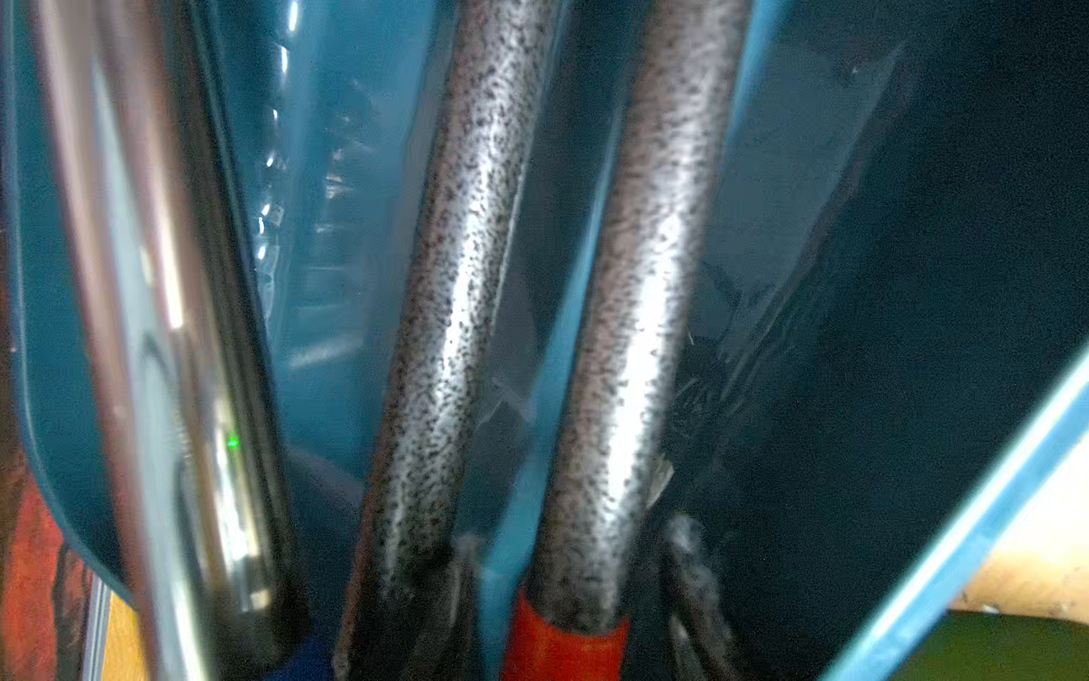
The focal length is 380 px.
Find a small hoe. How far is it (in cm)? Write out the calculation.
Location: (617, 353)
Endpoints: (580, 331), (681, 351)
Apparent span = √((681 − 580)² + (351 − 331)²) = 103 px
True span ≈ 1.9 cm
Distance = focal length × true span / apparent span = 380 × 1.9 / 103 = 7.0 cm
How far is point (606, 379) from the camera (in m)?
0.071
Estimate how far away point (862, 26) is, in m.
0.100
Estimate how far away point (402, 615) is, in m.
0.069
